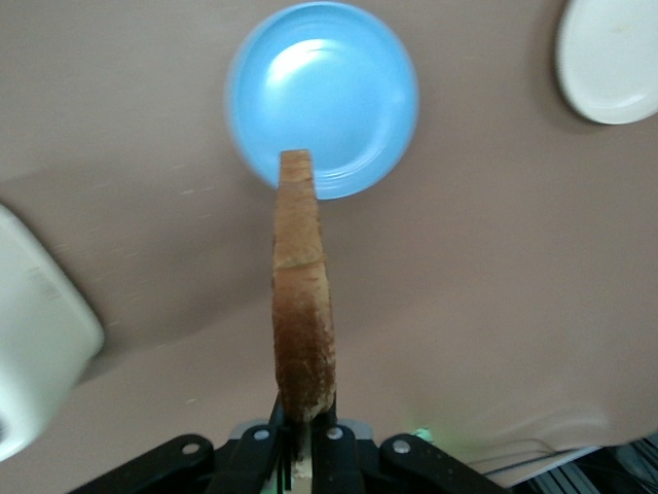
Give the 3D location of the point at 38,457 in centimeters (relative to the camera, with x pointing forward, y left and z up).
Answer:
(55.4, 41.1, -28.8)

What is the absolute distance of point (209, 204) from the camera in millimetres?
463

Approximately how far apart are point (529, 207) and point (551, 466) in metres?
0.565

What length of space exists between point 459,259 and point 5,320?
51.2cm

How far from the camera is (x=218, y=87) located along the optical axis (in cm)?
41.8

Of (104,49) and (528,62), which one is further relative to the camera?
(528,62)

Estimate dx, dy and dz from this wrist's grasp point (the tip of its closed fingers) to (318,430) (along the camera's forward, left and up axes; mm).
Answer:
(-44, -6, 8)

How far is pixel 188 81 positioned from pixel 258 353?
35.2cm

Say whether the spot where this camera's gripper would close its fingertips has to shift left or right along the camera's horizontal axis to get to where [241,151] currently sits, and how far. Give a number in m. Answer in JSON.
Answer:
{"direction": "left", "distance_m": 0.092}

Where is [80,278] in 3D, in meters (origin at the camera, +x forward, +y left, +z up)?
(0.468, 0.298, -0.032)

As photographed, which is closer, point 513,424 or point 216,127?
point 216,127

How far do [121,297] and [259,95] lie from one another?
295 millimetres

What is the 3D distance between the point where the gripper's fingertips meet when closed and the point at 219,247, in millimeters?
351

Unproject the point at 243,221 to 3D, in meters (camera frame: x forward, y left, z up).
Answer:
(0.479, 0.107, 0.035)

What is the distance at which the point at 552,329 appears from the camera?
639 mm

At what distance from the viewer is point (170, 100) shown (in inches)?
16.30

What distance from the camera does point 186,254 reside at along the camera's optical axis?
0.481 meters

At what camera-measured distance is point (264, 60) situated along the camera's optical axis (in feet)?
1.327

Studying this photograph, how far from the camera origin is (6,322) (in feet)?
1.155

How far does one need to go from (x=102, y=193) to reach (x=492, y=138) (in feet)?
1.526

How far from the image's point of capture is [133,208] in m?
0.449

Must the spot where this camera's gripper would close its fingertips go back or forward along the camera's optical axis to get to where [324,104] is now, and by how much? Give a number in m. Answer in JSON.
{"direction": "forward", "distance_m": 0.273}

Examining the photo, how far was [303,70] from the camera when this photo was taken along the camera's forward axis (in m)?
0.419

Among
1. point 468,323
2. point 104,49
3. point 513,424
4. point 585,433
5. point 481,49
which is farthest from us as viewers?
point 585,433

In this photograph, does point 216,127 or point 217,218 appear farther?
point 217,218

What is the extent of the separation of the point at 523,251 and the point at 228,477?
22.32 inches

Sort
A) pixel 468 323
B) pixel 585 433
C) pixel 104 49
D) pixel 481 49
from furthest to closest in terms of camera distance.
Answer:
pixel 585 433
pixel 468 323
pixel 481 49
pixel 104 49
